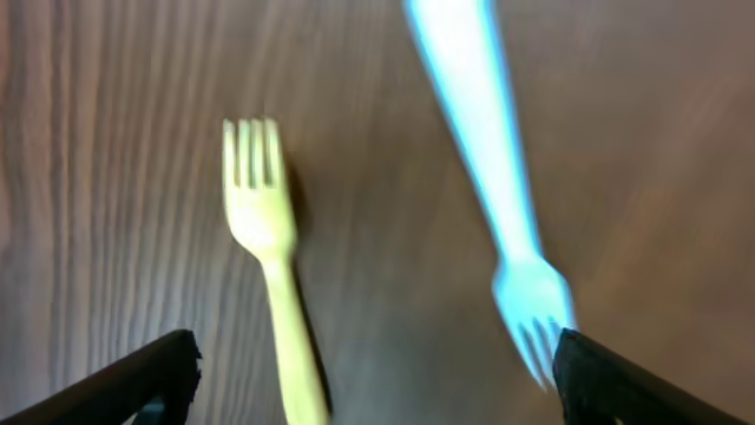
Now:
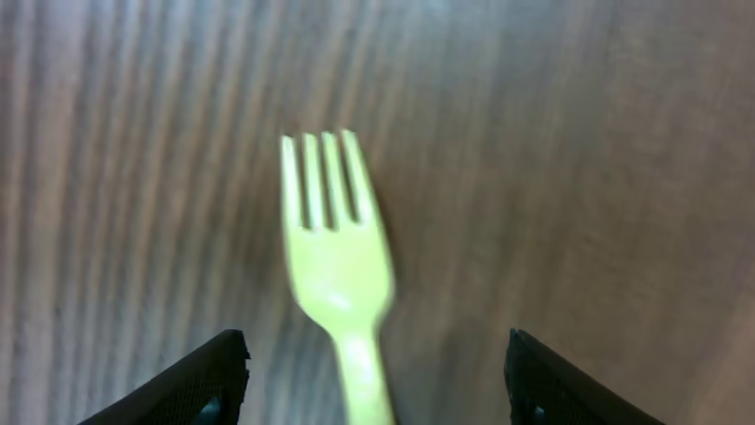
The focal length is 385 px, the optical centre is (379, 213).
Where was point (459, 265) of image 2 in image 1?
[353, 220]
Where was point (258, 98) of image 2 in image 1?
[212, 91]
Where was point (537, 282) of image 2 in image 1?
[413, 240]
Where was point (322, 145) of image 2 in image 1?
[251, 130]
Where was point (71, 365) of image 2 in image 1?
[101, 258]
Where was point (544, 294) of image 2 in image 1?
[419, 250]
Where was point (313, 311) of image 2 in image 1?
[241, 240]
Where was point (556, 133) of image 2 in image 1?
[426, 130]
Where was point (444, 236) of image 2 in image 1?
[342, 199]
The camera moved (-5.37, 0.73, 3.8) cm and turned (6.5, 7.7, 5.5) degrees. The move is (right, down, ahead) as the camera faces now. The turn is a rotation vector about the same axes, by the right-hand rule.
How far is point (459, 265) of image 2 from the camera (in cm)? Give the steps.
Same point in image 1: (353, 220)
Lens distortion: small
Corrected for the turn = (353, 220) rotated by (-6.5, -7.7, -5.5) degrees = (303, 270)
Shift in x = 303 - 459 = -156 px
Pixels from centre = 303 - 379 = -76 px
Depth = (focal length * move right - pixels from centre * move ahead) / shift = (385 * (-5.37) - (-76) * 3.8) / (-156) = (-2067.45 - (-288.8)) / (-156) = -1778.65 / (-156) = 11.4 cm
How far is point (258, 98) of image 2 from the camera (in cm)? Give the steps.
Same point in image 1: (212, 91)
Lens distortion: small
Corrected for the turn = (212, 91) rotated by (-6.5, -7.7, -5.5) degrees = (142, 150)
Shift in x = 142 - 258 = -116 px
Pixels from centre = 142 - 379 = -237 px
Depth = (focal length * move right - pixels from centre * move ahead) / shift = (385 * (-5.37) - (-237) * 3.8) / (-116) = (-2067.45 - (-900.6)) / (-116) = -1166.85 / (-116) = 10.1 cm
